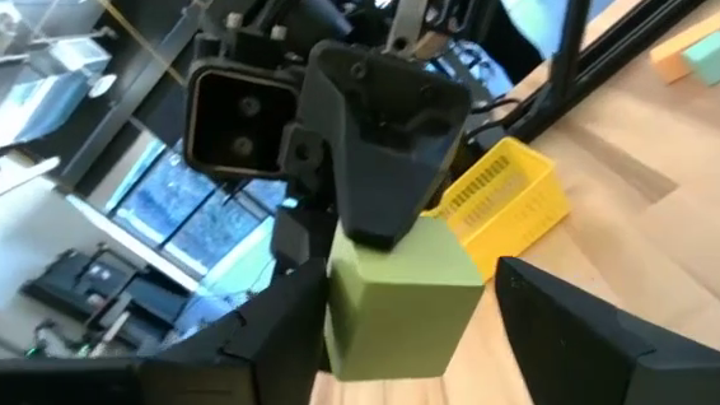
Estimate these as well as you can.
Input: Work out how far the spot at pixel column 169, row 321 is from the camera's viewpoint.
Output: roughly 13.0 feet
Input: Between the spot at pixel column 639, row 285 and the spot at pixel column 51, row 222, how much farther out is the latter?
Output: roughly 13.0 feet
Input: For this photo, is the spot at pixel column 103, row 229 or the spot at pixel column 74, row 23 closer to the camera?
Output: the spot at pixel column 74, row 23
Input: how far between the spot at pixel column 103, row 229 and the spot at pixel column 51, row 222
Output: roughly 1.5 feet
